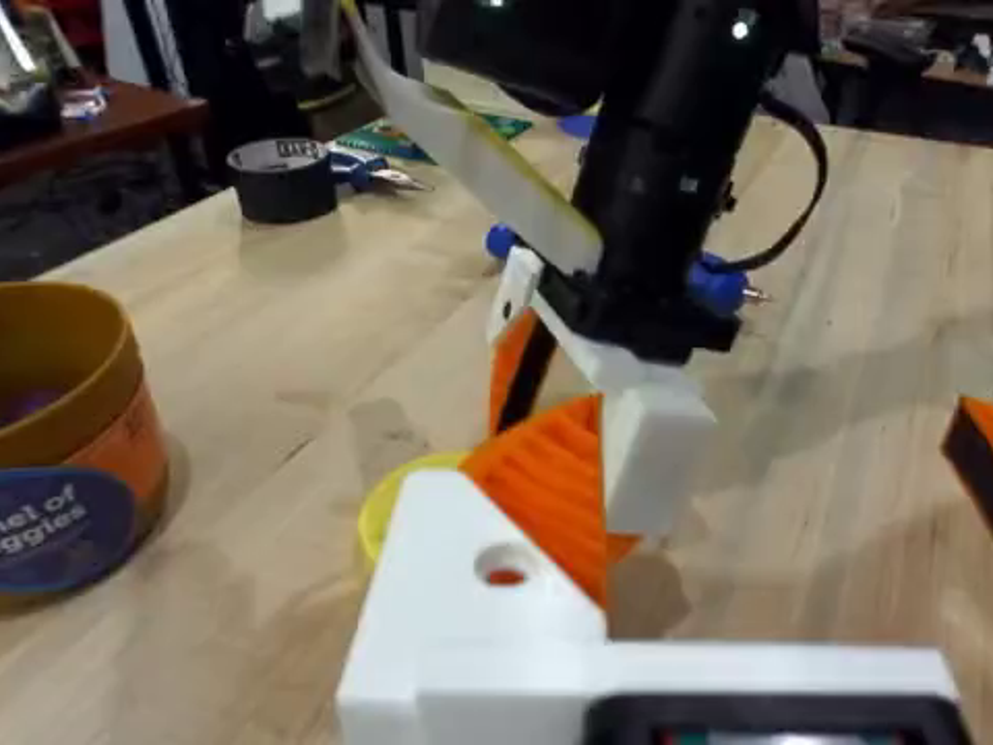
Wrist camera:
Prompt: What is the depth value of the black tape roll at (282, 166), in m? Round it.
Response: 0.68 m

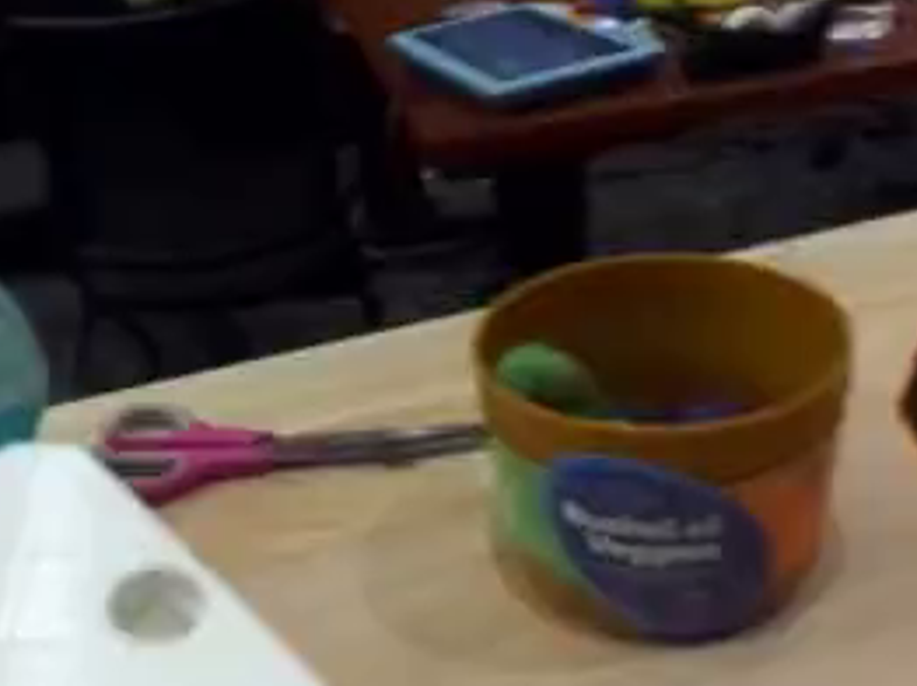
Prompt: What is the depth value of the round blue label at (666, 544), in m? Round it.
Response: 0.44 m

